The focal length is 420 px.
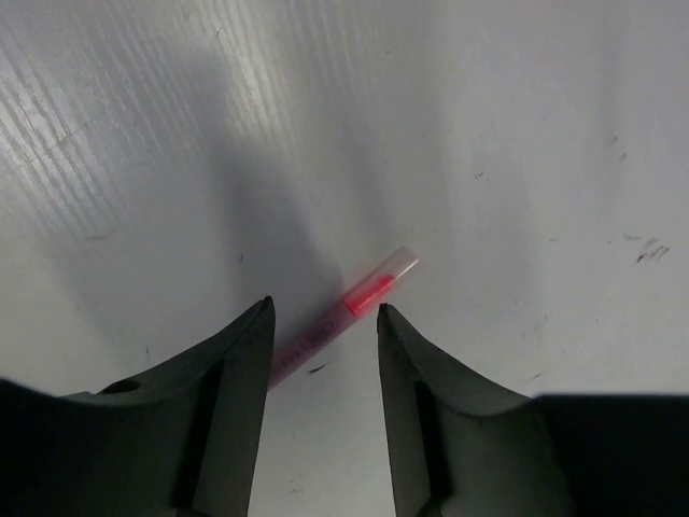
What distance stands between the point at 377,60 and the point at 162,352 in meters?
0.149

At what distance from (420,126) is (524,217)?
7.7 cm

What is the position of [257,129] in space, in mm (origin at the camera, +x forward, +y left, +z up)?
(159, 32, 50)

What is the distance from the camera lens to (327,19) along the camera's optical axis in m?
0.153

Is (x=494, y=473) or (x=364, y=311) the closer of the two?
(x=494, y=473)

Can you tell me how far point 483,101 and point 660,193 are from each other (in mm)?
135

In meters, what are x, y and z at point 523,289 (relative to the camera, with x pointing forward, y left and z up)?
(0.231, -0.100, -0.015)

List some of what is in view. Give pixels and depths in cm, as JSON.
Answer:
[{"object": "white table", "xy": [518, 162], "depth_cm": 20.1}, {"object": "red pen", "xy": [323, 334], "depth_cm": 20.1}]

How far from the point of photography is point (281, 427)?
213 millimetres

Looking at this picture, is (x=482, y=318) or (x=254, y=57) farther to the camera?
(x=482, y=318)

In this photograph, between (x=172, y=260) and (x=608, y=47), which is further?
(x=608, y=47)

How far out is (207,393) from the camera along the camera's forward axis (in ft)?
0.239

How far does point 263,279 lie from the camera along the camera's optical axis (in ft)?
0.594

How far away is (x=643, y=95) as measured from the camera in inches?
8.25

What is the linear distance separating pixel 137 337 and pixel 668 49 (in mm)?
281

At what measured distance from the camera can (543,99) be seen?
193 mm

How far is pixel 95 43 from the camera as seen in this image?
134 millimetres

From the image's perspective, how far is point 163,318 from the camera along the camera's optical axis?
0.173 m
